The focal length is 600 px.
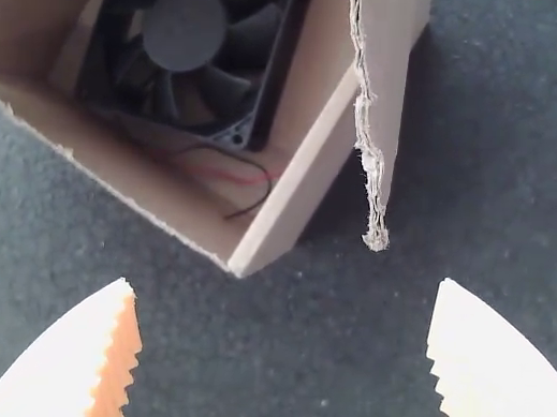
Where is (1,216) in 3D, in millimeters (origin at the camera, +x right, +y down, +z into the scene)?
(-165, 5, 319)

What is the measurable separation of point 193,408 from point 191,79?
16.9 cm

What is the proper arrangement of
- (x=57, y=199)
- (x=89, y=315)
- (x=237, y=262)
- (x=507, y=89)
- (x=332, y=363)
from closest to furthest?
(x=89, y=315) → (x=237, y=262) → (x=507, y=89) → (x=332, y=363) → (x=57, y=199)

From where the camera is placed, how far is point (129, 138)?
29.0cm

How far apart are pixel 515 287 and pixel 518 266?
1.0 cm

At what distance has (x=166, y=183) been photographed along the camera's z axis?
254 mm

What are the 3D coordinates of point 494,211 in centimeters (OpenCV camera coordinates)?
(9.9, 0.2, 25.7)

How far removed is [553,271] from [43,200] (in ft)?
0.890

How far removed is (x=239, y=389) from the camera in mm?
289

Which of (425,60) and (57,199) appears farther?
(57,199)

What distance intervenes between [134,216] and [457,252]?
161 millimetres

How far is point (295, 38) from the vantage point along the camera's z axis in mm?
269

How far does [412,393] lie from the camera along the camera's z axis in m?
0.269

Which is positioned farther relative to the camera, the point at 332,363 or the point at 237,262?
the point at 332,363

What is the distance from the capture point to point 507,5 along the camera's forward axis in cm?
25.1

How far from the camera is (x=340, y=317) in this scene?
27.6 centimetres

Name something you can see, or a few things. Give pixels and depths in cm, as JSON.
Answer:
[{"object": "black cooling fan", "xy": [189, 36], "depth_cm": 25.6}]

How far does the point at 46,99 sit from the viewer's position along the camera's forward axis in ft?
0.878
